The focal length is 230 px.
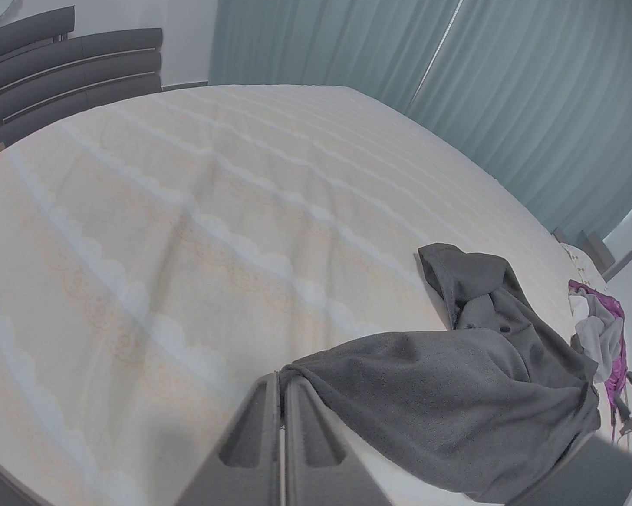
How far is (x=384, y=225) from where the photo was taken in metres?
0.236

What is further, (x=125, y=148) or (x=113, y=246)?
(x=125, y=148)

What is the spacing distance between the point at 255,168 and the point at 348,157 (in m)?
0.163

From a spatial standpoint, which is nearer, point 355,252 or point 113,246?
point 113,246

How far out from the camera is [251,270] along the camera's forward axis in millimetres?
143

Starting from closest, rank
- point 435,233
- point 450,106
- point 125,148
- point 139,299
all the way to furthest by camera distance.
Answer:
point 139,299, point 125,148, point 435,233, point 450,106

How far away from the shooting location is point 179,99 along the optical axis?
0.291 m

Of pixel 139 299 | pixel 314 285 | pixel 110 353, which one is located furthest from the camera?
pixel 314 285

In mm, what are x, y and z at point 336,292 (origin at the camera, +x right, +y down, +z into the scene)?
(15, 28, 158)

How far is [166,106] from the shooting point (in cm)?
26.1

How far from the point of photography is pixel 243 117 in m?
0.306

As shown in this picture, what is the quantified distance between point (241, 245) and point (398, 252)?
0.148 m

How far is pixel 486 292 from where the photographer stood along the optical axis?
0.201 m

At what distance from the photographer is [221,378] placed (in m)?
0.096

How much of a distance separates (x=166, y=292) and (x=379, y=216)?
0.214 meters

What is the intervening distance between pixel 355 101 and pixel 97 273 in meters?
0.930

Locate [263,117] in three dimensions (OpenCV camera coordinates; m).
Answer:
(-0.080, -0.225, 0.332)

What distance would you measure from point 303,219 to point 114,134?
24.8 centimetres

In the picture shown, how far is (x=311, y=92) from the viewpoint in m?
0.628

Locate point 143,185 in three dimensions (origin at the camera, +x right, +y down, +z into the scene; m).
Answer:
(-0.144, -0.060, 0.153)

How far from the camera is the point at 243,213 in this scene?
0.567ft

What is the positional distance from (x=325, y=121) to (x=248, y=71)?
1646 mm

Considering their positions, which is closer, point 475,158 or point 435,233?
point 435,233
